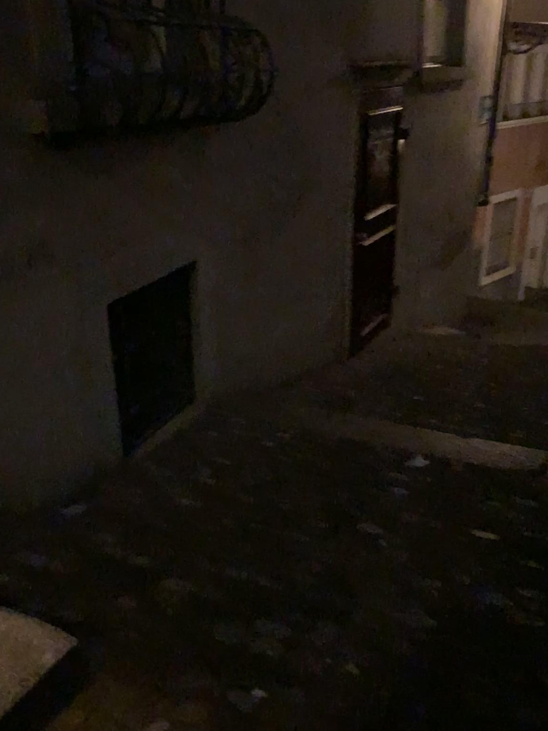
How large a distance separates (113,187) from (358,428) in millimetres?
1686

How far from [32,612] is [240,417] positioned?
195 centimetres

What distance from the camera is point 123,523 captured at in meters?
2.64

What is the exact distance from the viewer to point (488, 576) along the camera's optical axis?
2402 millimetres

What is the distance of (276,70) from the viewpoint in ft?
13.5

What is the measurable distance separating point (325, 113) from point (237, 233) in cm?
138

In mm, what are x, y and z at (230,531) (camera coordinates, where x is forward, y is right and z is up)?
(2635, -153, -581)

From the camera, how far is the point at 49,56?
7.94 feet

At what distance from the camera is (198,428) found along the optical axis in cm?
369

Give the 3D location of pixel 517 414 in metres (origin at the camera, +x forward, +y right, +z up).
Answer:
(4.33, 1.42, -0.28)

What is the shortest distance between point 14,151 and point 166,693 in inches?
64.3

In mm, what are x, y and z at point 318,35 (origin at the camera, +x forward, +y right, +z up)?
(4579, 273, 2008)

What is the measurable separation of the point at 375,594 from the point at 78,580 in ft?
2.92

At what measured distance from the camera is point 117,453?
3.23m

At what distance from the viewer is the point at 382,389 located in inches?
181

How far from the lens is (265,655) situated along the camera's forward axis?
1.96 meters

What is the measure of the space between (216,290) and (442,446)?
1.41m

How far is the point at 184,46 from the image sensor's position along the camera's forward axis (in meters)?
2.77
